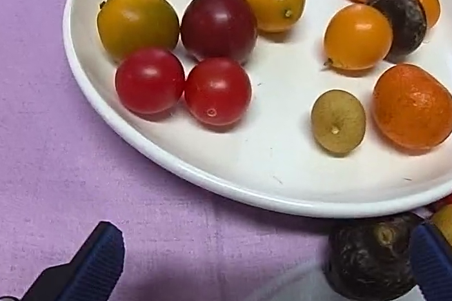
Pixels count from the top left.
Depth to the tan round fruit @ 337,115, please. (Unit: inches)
Roughly 6.7 inches.
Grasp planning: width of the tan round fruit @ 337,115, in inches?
Roughly 1.0 inches.
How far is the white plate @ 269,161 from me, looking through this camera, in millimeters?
Roughly 174 millimeters.
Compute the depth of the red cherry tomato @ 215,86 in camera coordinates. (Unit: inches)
Roughly 6.5 inches.
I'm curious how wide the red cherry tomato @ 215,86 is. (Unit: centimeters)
Roughly 2.9 centimeters.
